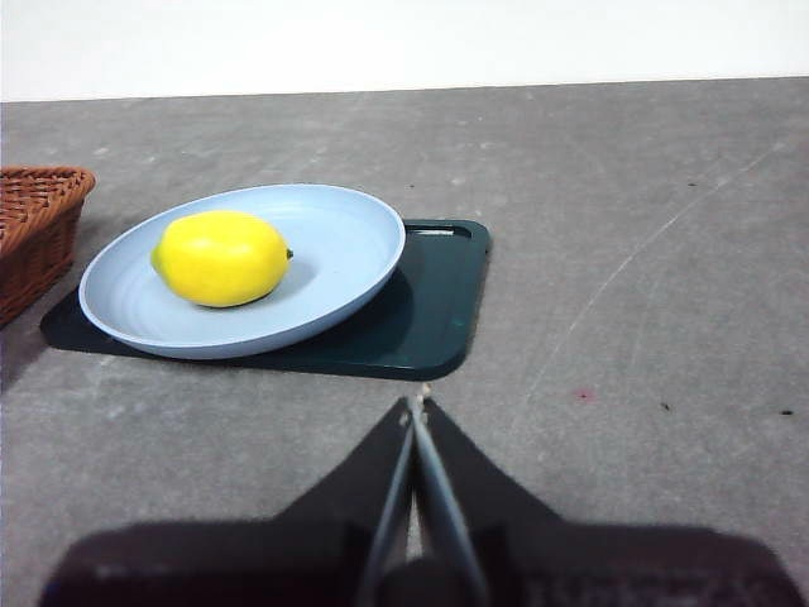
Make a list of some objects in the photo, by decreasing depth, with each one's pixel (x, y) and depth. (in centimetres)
1. light blue plate: [346, 244], 39.1 cm
2. brown wicker basket: [39, 206], 36.0 cm
3. dark green tray: [420, 326], 32.5 cm
4. yellow lemon: [221, 258], 31.6 cm

